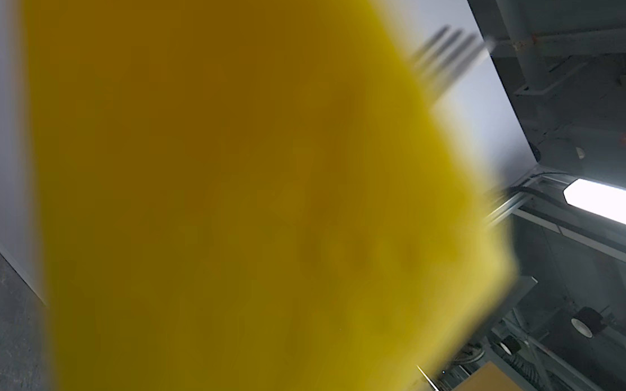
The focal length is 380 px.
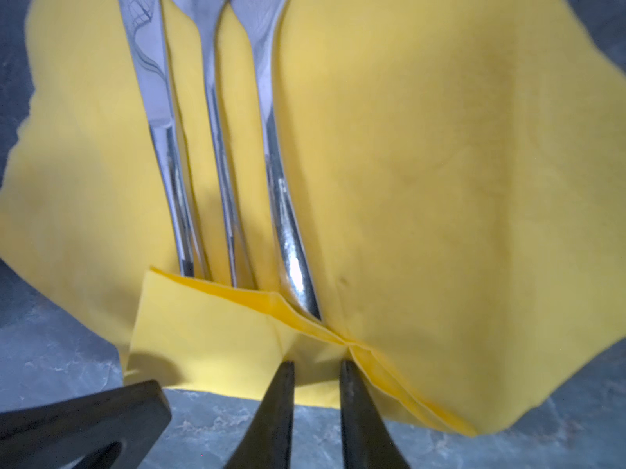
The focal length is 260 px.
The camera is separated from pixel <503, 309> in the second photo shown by 73 millimeters.
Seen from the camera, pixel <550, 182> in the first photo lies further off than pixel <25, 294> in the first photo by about 354 millimeters.
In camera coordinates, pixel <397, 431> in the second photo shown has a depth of 99 millimeters.
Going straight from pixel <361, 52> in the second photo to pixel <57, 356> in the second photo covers 227 millimeters.
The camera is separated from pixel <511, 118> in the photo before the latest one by 883 millimeters.
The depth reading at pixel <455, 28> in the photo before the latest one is 783 millimeters.
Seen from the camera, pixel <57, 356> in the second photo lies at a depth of 167 millimeters.
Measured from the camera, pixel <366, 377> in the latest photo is 89 millimeters away.
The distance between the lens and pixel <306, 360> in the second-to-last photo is 101 millimeters.
